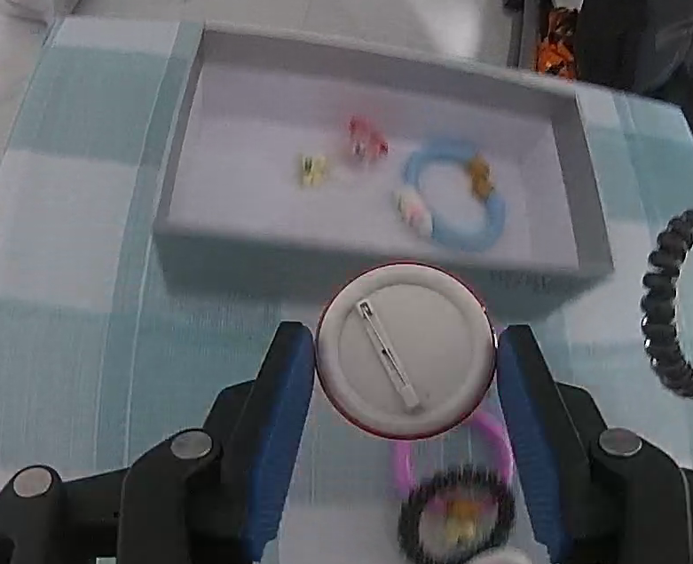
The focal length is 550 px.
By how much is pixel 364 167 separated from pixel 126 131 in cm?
12.2

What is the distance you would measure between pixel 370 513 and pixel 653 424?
0.157 m

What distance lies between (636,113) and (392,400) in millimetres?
322

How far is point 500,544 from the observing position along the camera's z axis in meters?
0.211

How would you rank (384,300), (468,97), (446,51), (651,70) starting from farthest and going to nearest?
(446,51) → (651,70) → (468,97) → (384,300)

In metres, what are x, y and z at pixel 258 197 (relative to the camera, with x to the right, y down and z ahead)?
(-0.041, -0.038, 0.251)

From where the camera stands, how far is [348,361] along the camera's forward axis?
0.418 feet

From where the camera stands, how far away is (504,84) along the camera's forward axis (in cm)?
23.8

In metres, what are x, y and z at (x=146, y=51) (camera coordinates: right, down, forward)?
(-0.114, -0.123, 0.270)

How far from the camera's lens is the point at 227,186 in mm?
249

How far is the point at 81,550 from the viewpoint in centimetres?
7.3

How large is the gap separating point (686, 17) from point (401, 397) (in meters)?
0.476

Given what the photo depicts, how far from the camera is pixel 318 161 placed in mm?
260

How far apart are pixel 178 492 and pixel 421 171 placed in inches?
8.97

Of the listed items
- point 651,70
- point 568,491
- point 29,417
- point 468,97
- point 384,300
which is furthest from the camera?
point 651,70

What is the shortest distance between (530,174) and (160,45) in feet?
0.711

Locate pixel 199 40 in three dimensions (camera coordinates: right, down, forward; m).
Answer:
(-0.063, -0.097, 0.203)

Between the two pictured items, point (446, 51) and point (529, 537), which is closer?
point (529, 537)

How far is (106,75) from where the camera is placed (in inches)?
10.17

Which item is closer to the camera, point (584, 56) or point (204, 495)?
point (204, 495)

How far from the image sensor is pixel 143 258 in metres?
0.231

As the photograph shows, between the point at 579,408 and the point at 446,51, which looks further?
the point at 446,51

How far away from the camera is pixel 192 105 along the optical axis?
0.215 meters
